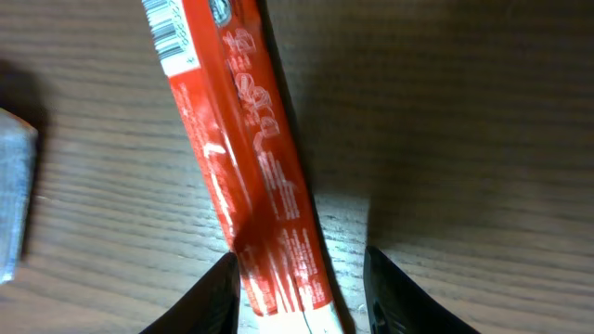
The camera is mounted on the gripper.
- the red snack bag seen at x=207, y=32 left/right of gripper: Left.
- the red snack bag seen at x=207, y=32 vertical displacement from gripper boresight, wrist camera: Up 3 inches.
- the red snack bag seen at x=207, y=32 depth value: 3 inches.
